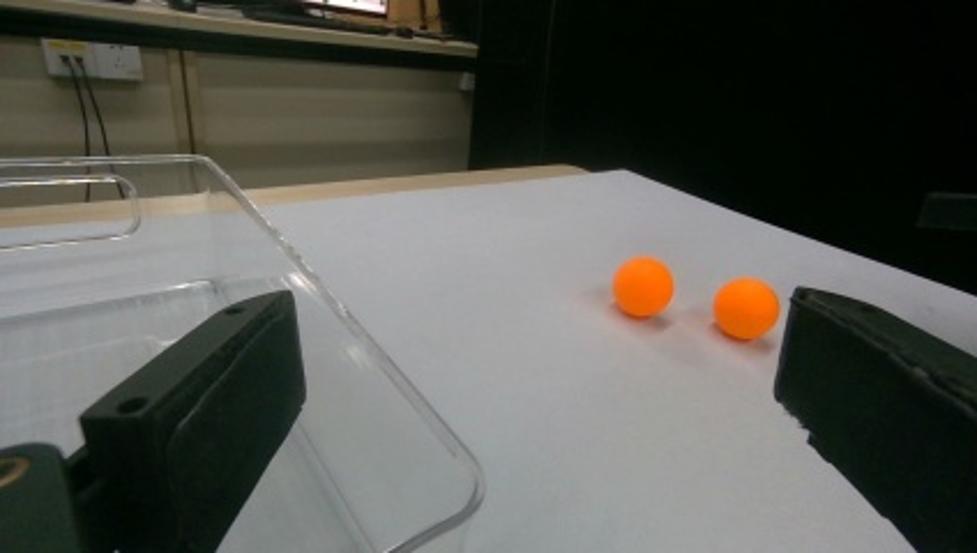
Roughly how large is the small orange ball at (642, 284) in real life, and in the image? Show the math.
Actual span ~ 3.9 cm
Opposite edges: (642, 256), (642, 316)
Span in the image = 316 - 256 = 60 px
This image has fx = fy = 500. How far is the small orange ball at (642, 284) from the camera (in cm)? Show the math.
Distance = focal length * actual span / span in the image = 500 * 3.9 / 60 = 32.5 cm
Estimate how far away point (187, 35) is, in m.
1.20
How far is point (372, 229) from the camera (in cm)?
40.4
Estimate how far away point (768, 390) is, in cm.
28.6
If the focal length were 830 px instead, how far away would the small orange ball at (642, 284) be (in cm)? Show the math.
Distance = focal length * actual span / span in the image = 830 * 3.9 / 60 = 54.0 cm
